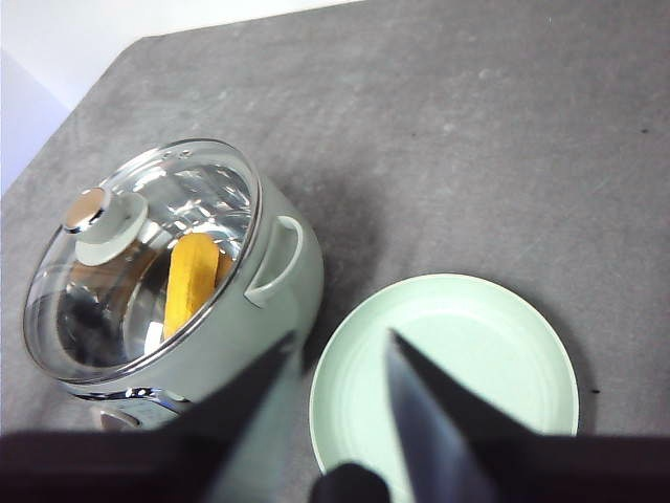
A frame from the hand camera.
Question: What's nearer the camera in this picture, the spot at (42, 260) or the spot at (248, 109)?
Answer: The spot at (42, 260) is the nearer one.

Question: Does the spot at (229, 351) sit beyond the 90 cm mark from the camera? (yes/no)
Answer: No

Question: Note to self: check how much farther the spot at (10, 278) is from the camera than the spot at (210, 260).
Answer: Depth difference is 25.5 cm.

